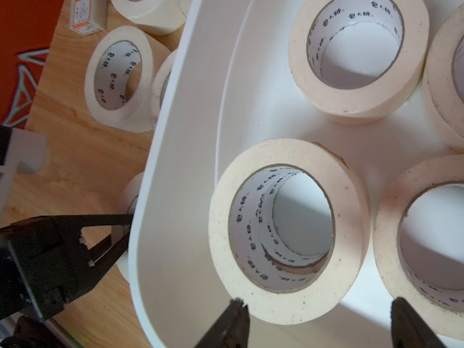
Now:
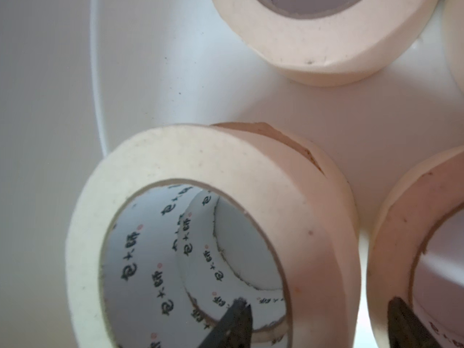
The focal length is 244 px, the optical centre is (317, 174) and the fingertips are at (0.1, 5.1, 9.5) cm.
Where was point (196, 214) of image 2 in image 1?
[266, 199]
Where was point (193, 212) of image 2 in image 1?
[265, 197]
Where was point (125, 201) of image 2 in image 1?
[250, 174]
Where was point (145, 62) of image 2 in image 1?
[243, 105]
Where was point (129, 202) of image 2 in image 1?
[252, 176]
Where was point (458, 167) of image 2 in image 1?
[424, 168]
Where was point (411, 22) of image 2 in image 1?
[400, 94]
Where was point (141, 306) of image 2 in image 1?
[242, 240]
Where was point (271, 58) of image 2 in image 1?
[324, 108]
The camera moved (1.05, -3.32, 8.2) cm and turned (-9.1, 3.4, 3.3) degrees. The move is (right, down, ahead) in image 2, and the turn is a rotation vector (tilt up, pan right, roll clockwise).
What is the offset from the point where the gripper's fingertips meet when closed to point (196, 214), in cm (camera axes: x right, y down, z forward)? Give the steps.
Match in image 1: (266, 199)
Lens distortion: small
With the camera's turn undone = (266, 199) rotated by (9.1, -3.4, -3.3) degrees = (251, 164)
Disparity in x = 251 - 196 = 55 px
Pixels from centre = 251 - 317 = -66 px
Depth = (focal length * move right - pixels from centre * move ahead) / disparity = (244 * 1.05 - (-66) * 8.2) / 55 = (256.2 - (-541.2)) / 55 = 797.4 / 55 = 14.5 cm
Right of the camera = (x - centre x) * depth / focal length = (196 - 317) * 14.5 / 244 = -7.2 cm
Down from the camera = (y - centre y) * depth / focal length = (214 - 174) * 14.5 / 244 = 2.4 cm
Offset = (right, down, depth) - fingertips = (-7.2, 2.4, 14.5) - (0.1, 5.1, 9.5) = (-7.3, -2.7, 5.0) cm
Between the fingers? no
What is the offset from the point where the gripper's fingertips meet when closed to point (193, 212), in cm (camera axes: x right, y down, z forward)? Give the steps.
Match in image 1: (265, 197)
Lens distortion: small
With the camera's turn undone = (265, 197) rotated by (9.1, -3.4, -3.3) degrees = (250, 162)
Disparity in x = 250 - 193 = 57 px
Pixels from centre = 250 - 317 = -67 px
Depth = (focal length * move right - pixels from centre * move ahead) / disparity = (244 * 1.05 - (-67) * 8.2) / 57 = (256.2 - (-549.4)) / 57 = 805.6 / 57 = 14.1 cm
Right of the camera = (x - centre x) * depth / focal length = (193 - 317) * 14.1 / 244 = -7.2 cm
Down from the camera = (y - centre y) * depth / focal length = (212 - 174) * 14.1 / 244 = 2.2 cm
Offset = (right, down, depth) - fingertips = (-7.2, 2.2, 14.1) - (0.1, 5.1, 9.5) = (-7.3, -2.9, 4.6) cm
Between the fingers? no
